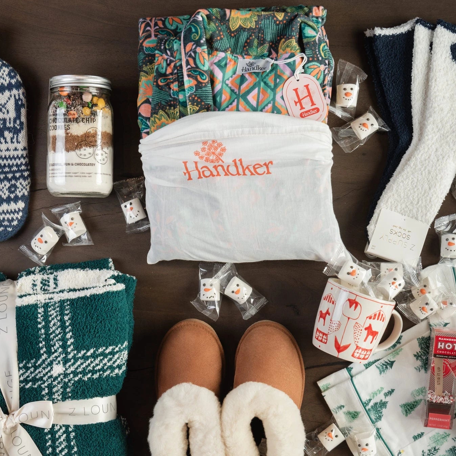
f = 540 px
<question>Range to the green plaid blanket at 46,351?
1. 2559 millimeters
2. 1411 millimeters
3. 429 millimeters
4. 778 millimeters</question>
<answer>4.</answer>
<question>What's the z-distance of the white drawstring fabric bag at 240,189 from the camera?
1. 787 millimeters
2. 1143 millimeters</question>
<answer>1.</answer>
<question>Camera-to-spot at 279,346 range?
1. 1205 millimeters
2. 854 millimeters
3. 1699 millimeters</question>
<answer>2.</answer>
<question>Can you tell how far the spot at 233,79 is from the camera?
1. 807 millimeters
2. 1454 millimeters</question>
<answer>1.</answer>
